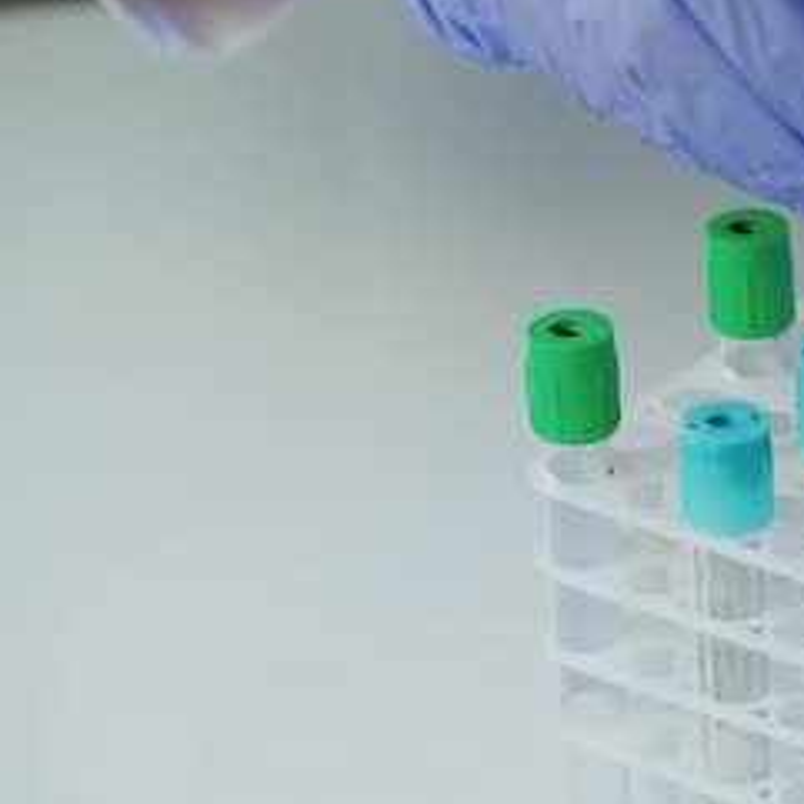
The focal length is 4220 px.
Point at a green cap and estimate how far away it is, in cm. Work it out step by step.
Pixel: (572, 378)
Edge pixels: (568, 311), (578, 442)
Span in pixels = sqrt((578 - 568)**2 + (442 - 311)**2) = 131 px
True span ~ 2.4 cm
Distance = focal length * true span / span in pixels = 4220 * 2.4 / 131 = 77.3 cm
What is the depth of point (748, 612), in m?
0.794
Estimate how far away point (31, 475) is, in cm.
96.6
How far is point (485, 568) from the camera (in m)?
0.924
